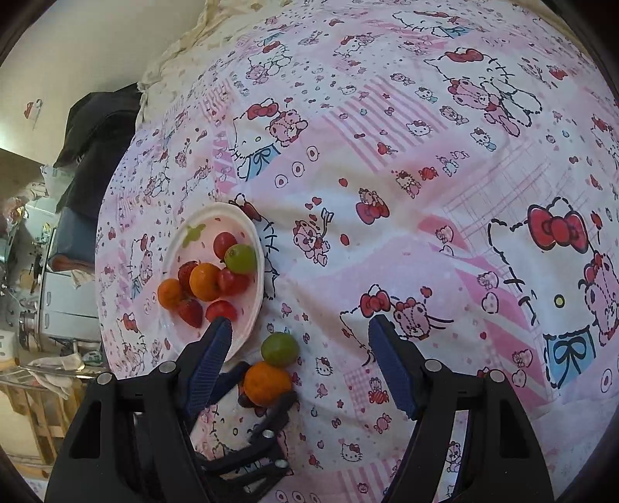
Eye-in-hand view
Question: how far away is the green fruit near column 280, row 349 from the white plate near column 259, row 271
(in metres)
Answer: 0.076 metres

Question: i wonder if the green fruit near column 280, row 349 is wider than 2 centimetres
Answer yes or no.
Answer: Yes

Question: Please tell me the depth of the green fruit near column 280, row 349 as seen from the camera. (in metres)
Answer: 0.195 metres

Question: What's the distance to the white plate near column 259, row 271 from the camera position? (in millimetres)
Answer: 227 millimetres

